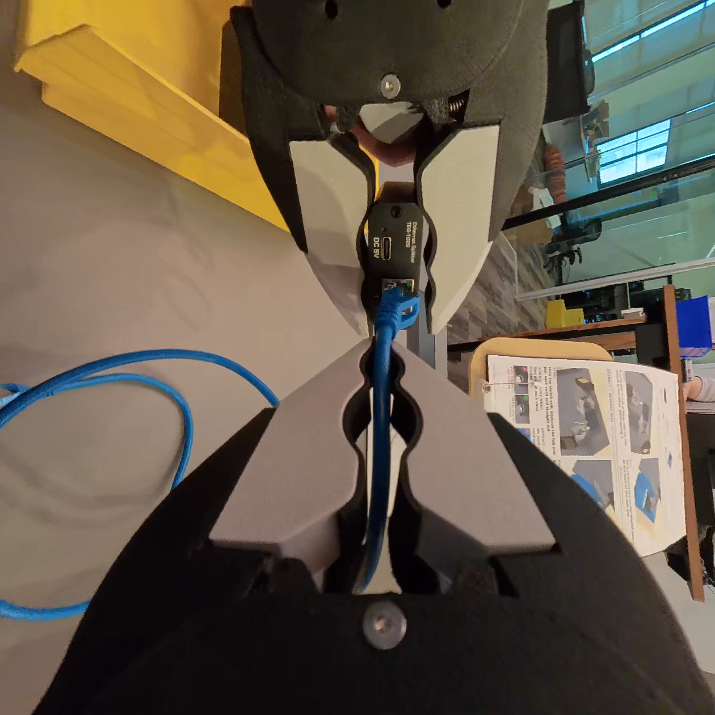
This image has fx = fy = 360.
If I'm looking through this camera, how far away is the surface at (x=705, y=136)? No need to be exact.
4.49 m.
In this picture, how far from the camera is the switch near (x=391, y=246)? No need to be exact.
0.14 m.
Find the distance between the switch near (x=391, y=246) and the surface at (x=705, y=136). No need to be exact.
6.82 m.
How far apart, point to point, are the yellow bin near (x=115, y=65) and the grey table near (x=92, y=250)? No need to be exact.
0.13 m.
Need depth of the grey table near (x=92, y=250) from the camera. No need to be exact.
0.30 m.
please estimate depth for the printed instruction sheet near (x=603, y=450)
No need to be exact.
0.49 m.
